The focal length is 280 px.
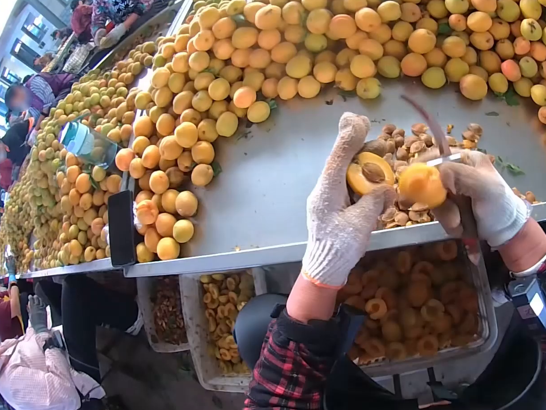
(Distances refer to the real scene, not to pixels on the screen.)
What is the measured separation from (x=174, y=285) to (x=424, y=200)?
3.277 ft

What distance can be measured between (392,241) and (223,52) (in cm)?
51.8

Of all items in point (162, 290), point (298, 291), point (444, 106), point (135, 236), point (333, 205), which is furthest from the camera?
point (162, 290)

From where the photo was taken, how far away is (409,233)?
1.049 feet

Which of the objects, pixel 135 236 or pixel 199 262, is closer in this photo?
pixel 199 262

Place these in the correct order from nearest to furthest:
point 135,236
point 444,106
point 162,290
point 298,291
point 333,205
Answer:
point 333,205, point 298,291, point 444,106, point 135,236, point 162,290

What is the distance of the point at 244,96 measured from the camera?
50.8 centimetres

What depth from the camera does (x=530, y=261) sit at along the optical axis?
17.9cm

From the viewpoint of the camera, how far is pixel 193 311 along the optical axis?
0.893m

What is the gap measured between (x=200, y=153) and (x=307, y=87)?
24.9 centimetres

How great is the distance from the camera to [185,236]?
529mm

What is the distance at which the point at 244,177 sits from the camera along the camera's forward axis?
523 millimetres

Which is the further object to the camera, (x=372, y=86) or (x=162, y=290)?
(x=162, y=290)

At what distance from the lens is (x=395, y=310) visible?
0.499 m

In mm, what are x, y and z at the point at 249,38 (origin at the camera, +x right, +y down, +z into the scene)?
(-75, -344, 507)

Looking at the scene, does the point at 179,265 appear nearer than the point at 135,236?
Yes

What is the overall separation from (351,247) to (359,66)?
1.158 feet

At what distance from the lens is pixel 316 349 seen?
0.908 feet

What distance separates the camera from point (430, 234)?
12.08 inches

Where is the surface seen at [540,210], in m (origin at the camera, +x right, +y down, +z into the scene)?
(0.356, 0.002, 0.242)

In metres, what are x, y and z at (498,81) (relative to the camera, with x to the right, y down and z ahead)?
(0.380, -0.237, 0.332)

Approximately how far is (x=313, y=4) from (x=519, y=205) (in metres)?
0.496

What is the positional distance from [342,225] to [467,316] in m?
0.409
